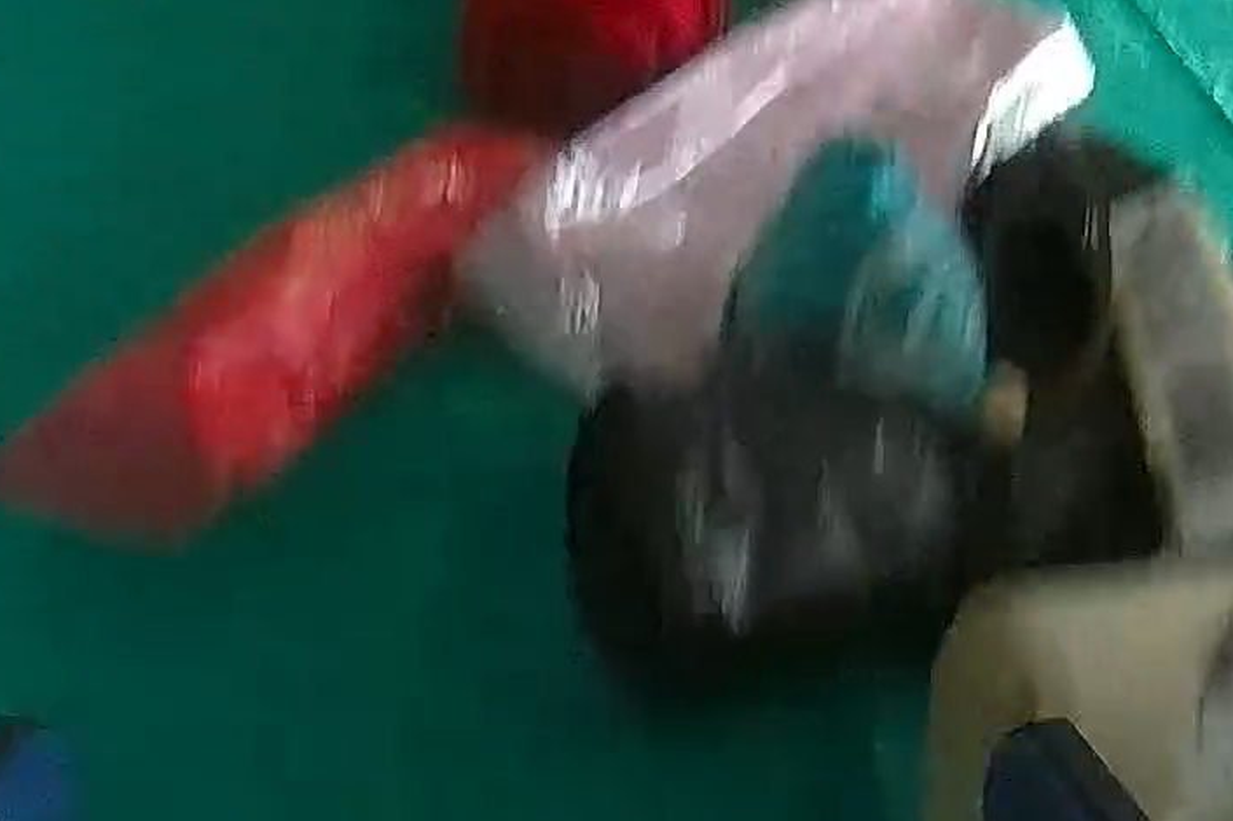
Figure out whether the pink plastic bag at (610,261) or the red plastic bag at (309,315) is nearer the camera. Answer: The red plastic bag
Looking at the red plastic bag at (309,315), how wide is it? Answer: 2.9cm
